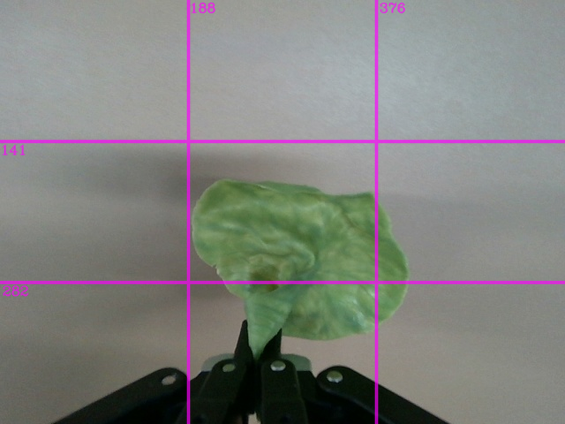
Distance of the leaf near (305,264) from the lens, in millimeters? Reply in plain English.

I'd estimate 149 millimetres.

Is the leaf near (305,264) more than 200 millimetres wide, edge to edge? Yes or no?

no

